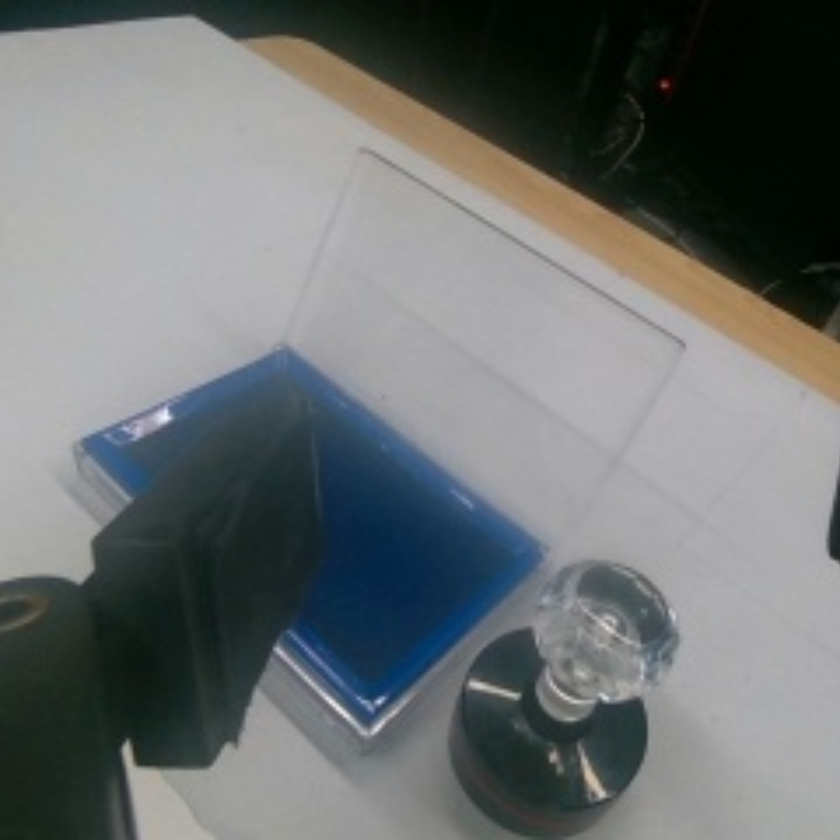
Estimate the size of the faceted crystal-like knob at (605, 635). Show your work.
True span ≈ 3.1 cm
Edge pixels: (602, 560), (609, 700)
Apparent span = sqrt((609 - 602)^2 + (700 - 560)^2) = 140 px
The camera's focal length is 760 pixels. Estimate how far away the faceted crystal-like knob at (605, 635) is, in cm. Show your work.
Depth = focal length * true span / apparent span = 760 * 3.1 / 140 = 16.8 cm
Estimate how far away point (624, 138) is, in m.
1.91
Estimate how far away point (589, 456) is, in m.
0.26
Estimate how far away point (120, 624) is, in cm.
6.5
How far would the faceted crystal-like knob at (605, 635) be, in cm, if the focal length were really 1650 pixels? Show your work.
Depth = focal length * true span / apparent span = 1650 * 3.1 / 140 = 36.5 cm
